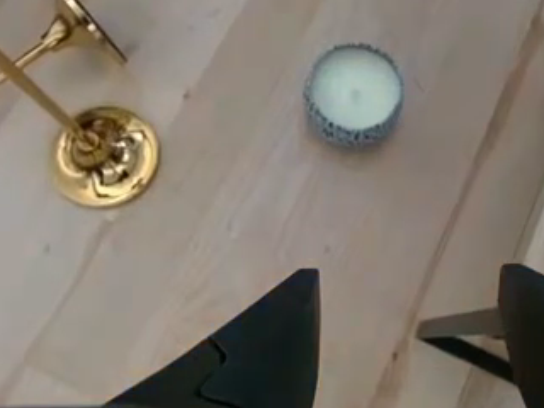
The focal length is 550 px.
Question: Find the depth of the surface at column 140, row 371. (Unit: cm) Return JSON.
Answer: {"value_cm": 33.6}

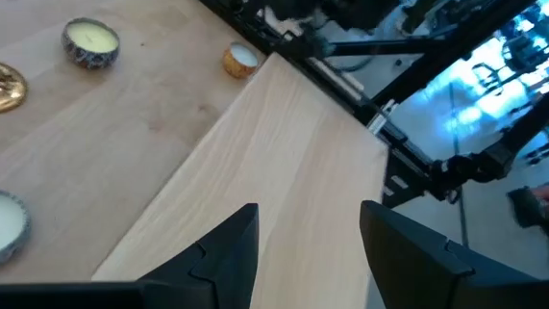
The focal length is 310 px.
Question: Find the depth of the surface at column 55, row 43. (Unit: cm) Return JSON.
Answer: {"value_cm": 39.6}

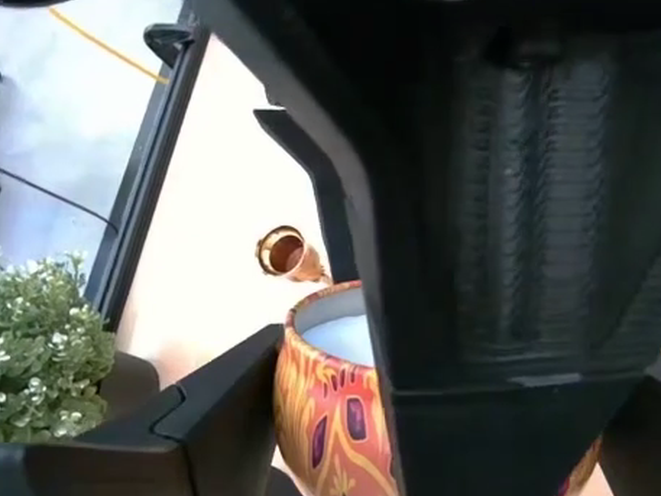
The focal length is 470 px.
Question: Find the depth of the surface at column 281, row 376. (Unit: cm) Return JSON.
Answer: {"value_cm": 8.3}

